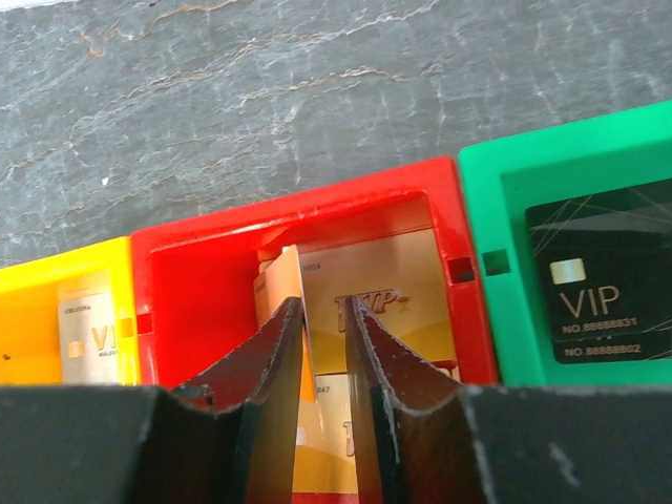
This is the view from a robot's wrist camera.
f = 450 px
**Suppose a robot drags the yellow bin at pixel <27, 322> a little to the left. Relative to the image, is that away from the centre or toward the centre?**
Away from the centre.

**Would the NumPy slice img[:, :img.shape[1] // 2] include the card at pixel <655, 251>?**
No.

